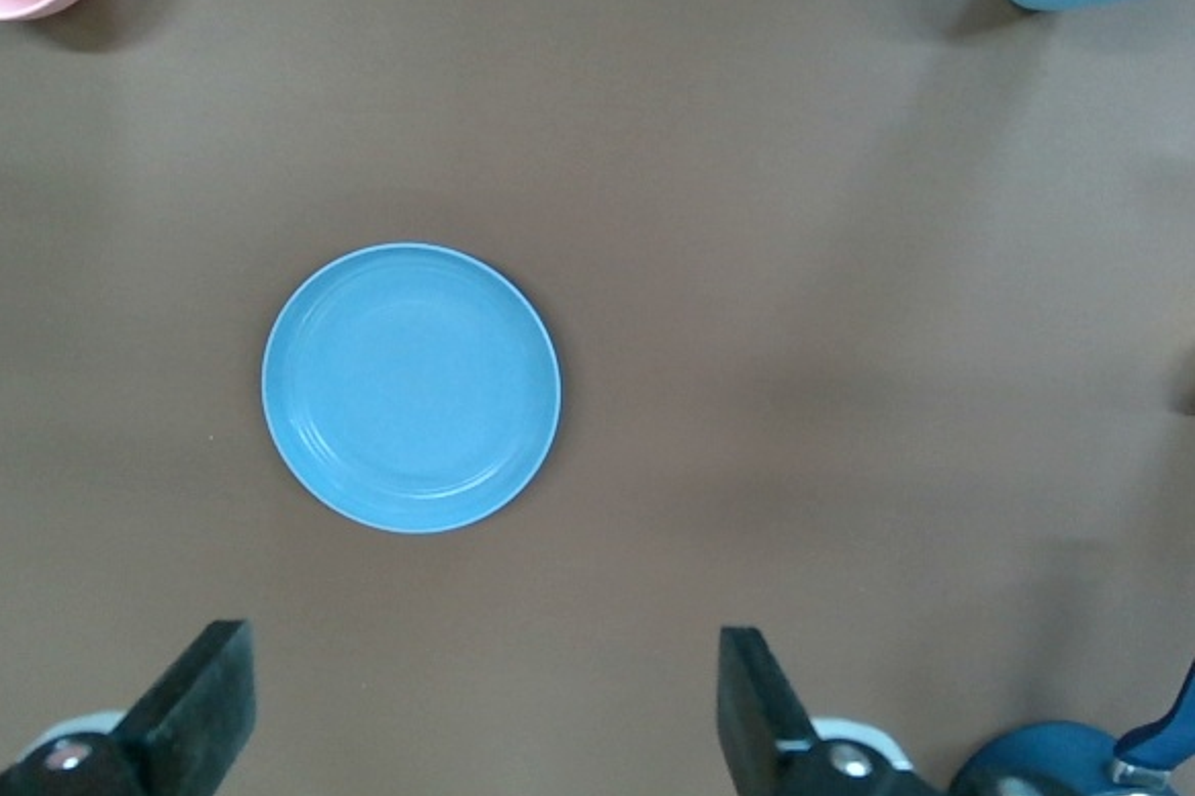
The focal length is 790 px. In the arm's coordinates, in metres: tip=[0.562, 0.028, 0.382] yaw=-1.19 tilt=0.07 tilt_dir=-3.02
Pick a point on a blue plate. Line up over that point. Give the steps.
Blue plate: at (410, 365)
Where the gripper would land: (532, 346)
Error right in the picture ≈ -0.084 m
Error up in the picture ≈ -0.014 m
Picture right, in the arm's axes = (cos(yaw), sin(yaw)) = (cos(-1.19), sin(-1.19)) = (0.372, -0.928)
Picture up, in the arm's axes = (-sin(yaw), cos(yaw)) = (0.928, 0.372)
Move = error right × picture right + error up × picture up = -0.084 × (0.372, -0.928) + (-0.014) × (0.928, 0.372) = (-0.044, 0.073) m
Goal = tip + move = (0.562, 0.028) + (-0.044, 0.073) = (0.518, 0.101) m
Distance to move = √((-0.044)² + 0.073²) = 0.085 m
Lined up to begin with (within 0.02 m)? 0.085 ≥ 0.02, so no
